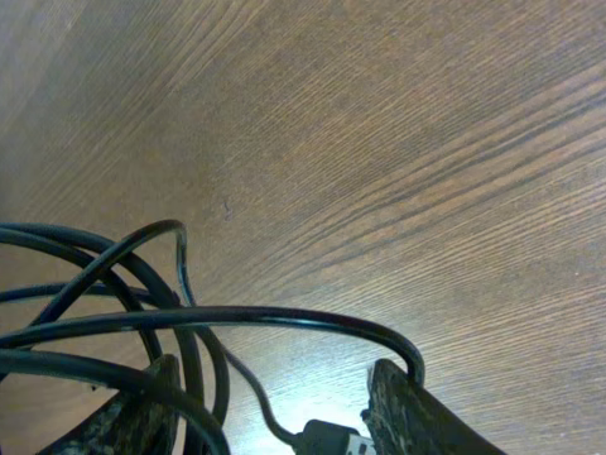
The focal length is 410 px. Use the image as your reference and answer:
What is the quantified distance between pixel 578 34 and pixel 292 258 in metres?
0.195

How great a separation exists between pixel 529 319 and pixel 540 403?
0.170ft

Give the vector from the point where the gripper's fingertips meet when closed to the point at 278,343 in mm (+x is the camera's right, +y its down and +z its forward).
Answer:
(-13, 52, 214)

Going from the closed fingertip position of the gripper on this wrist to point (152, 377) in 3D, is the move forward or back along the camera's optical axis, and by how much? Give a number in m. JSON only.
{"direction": "back", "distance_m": 0.018}

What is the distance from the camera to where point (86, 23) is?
30.9cm

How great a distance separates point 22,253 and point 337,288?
366mm

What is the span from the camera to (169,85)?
290mm

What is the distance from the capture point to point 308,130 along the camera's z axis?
255 mm

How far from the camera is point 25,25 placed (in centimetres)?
33.8

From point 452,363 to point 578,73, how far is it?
169 mm

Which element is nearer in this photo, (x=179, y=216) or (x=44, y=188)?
(x=179, y=216)

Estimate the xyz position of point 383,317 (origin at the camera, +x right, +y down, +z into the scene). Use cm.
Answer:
(5.1, 5.8, 26.7)

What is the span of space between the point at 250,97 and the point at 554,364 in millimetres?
237

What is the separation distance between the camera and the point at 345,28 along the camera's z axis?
0.230 metres

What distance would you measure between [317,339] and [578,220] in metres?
0.172

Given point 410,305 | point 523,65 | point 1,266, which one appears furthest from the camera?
point 1,266

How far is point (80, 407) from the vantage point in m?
0.457

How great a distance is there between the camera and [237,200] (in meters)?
0.291

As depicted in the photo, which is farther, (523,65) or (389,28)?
(389,28)

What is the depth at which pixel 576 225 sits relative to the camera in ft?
0.687

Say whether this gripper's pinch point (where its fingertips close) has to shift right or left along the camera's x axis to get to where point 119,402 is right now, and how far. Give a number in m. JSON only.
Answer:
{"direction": "left", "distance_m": 0.025}

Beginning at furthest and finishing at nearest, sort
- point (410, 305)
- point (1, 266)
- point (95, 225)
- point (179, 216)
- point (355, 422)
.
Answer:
point (1, 266)
point (95, 225)
point (179, 216)
point (355, 422)
point (410, 305)

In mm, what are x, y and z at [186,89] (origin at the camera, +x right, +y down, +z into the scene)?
(-83, -98, 285)

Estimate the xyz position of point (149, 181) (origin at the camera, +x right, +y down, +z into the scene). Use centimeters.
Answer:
(-12.3, -3.7, 32.2)

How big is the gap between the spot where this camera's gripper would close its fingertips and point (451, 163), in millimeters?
171

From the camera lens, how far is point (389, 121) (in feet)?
0.767

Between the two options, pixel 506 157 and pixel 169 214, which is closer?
pixel 506 157
